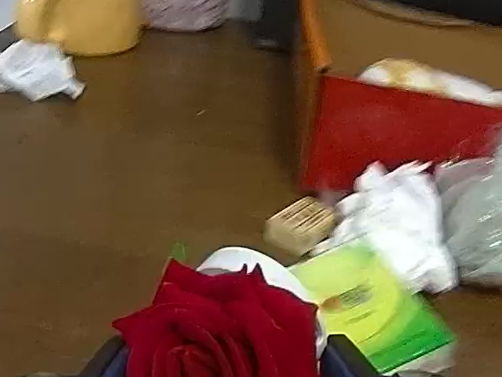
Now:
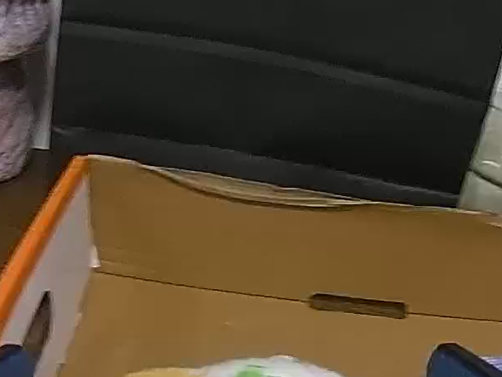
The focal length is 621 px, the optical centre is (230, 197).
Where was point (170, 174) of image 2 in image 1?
[358, 0]
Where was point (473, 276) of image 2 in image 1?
out of view
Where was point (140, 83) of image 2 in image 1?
out of view
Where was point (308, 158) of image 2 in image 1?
[429, 7]
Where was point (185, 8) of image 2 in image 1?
out of view
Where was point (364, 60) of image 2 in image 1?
out of view
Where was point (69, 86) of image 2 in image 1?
out of view
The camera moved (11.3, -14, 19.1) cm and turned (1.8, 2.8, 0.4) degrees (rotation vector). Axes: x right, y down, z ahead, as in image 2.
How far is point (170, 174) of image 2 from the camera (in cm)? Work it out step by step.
Match in image 1: (358, 0)
Lens distortion: too large to triangulate
Depth by eye ≈ 31.8 cm
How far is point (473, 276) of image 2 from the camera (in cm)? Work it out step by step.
Match in image 1: out of view, so can't triangulate
Depth by eye ≈ 34.2 cm
